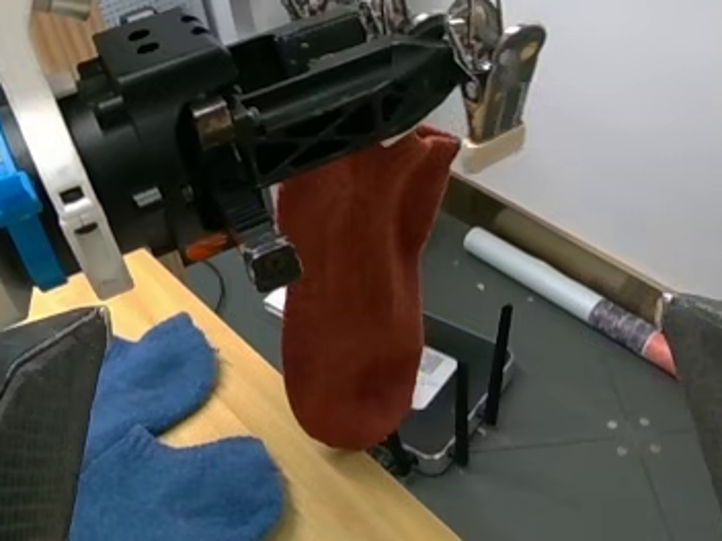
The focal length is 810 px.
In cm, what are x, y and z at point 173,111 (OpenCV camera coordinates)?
(-4.6, -3.9, 19.4)

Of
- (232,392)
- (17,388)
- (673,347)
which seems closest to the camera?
(17,388)

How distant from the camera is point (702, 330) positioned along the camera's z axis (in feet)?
0.327

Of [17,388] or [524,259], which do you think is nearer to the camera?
[17,388]

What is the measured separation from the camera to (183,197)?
205 millimetres

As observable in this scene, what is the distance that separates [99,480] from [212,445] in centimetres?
5.4

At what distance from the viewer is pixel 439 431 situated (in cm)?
106.6

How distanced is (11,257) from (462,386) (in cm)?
92.1

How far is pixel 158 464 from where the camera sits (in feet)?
1.214

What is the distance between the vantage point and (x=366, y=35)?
22.6 centimetres

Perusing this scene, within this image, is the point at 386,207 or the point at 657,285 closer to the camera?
the point at 386,207

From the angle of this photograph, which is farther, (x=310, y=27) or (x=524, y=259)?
(x=524, y=259)

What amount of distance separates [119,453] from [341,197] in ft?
0.607

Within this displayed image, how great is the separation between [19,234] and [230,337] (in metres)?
0.246

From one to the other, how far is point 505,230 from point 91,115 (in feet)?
4.095

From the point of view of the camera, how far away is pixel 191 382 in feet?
1.338

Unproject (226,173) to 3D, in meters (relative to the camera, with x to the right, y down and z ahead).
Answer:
(-0.035, -0.025, 0.203)

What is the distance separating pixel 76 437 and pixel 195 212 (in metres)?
0.125

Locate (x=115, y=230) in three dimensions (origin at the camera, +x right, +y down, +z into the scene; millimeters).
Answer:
(-63, -10, 201)

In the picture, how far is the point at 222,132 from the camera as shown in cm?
19.5

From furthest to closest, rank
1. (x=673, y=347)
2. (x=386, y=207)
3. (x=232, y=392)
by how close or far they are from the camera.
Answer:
(x=232, y=392)
(x=386, y=207)
(x=673, y=347)

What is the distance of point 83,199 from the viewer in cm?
18.9

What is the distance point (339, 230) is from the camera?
292mm
